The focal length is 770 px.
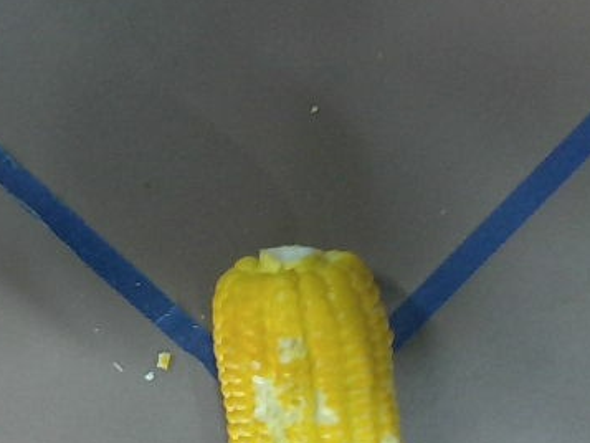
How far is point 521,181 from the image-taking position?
250mm

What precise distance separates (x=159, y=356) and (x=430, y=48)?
13.0cm

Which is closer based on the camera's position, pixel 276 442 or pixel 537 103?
pixel 276 442

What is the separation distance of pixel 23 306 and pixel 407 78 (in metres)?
0.14

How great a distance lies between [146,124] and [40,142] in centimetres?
3.4

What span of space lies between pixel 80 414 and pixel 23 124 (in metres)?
0.10

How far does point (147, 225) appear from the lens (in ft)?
0.80

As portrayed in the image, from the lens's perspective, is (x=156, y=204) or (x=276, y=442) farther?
(x=156, y=204)

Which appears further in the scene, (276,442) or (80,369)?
(80,369)

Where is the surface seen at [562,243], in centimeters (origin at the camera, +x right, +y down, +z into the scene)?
(8.6, 0.7, 25.3)

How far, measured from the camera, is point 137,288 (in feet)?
0.80

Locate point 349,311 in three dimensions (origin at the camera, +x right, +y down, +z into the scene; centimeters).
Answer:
(1.4, 2.4, 20.6)

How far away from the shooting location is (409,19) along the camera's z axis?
0.792ft

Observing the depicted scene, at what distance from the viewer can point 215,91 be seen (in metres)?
0.24

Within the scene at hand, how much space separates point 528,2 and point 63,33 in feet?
0.47

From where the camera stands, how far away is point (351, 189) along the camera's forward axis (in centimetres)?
24.6

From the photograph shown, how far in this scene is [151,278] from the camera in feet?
0.80

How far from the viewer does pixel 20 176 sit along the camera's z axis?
0.779ft

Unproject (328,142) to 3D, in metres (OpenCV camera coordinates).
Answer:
(0.010, -0.025, 0.244)

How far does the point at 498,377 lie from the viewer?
257mm

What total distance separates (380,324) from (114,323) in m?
0.09
